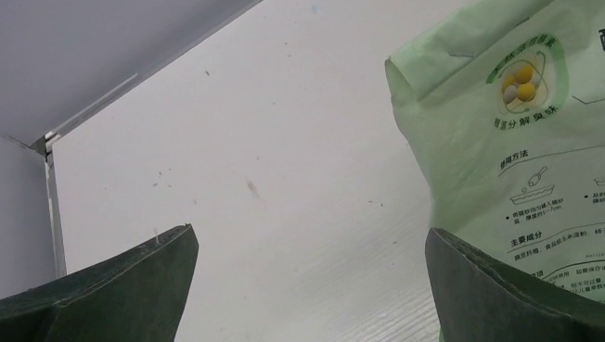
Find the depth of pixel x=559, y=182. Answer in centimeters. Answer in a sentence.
Measured from the camera, pixel x=559, y=182 is 21.0 centimeters away.
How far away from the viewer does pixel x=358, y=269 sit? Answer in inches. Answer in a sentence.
Pixel x=358, y=269 is at a depth of 14.7 inches.
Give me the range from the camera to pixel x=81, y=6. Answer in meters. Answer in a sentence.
Relative to the camera, pixel x=81, y=6 sits at a depth of 0.544 meters.
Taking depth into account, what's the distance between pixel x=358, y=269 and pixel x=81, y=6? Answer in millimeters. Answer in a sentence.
The straight-line distance between pixel x=358, y=269 and pixel x=81, y=6 is 488 millimeters.
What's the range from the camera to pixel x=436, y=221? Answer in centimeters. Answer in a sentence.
Pixel x=436, y=221 lies at roughly 20.4 centimeters from the camera.
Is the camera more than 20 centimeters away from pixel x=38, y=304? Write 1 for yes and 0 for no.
0
